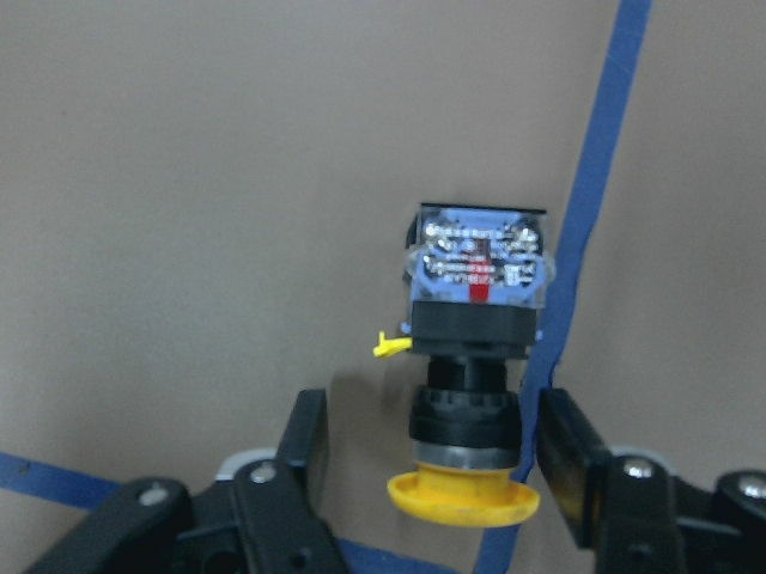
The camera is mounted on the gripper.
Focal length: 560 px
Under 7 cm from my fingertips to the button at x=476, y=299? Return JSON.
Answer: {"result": true}
